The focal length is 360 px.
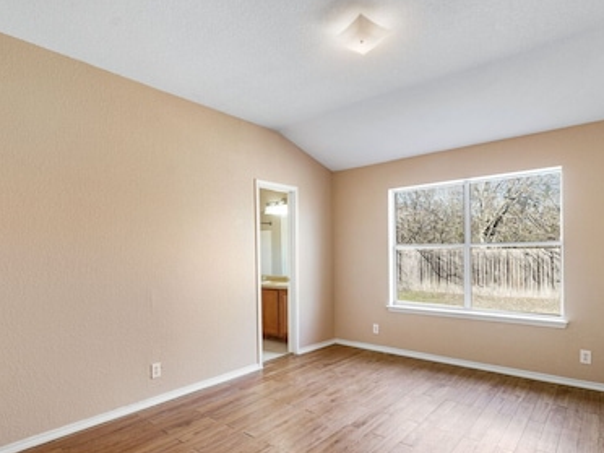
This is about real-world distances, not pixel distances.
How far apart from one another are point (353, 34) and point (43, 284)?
266 cm

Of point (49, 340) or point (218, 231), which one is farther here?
point (218, 231)

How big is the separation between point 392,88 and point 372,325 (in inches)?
113

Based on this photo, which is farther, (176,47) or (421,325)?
(421,325)

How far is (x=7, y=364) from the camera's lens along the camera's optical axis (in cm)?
221

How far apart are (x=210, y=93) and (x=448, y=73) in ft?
6.67

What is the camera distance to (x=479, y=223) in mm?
4024

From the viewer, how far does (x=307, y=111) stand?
12.4ft

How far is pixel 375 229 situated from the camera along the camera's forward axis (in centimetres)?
471

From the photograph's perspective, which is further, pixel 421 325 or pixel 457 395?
pixel 421 325

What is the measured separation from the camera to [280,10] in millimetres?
2242

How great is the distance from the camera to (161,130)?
10.5ft

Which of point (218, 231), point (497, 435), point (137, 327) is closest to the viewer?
point (497, 435)

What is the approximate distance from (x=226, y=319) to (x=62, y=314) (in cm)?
150

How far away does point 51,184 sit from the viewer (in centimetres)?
251

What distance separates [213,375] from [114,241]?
1.62 meters

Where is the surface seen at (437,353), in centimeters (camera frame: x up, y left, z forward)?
(-150, -157, 408)

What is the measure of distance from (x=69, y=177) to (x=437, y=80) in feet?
9.87

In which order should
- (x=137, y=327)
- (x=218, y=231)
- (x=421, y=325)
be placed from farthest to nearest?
(x=421, y=325) > (x=218, y=231) > (x=137, y=327)

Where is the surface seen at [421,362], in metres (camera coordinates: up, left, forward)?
(-1.61, -1.38, 4.04)

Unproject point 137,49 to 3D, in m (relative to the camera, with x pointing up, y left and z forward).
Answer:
(1.22, 1.17, 2.60)

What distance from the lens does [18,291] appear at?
230cm

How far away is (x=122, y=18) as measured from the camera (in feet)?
7.47
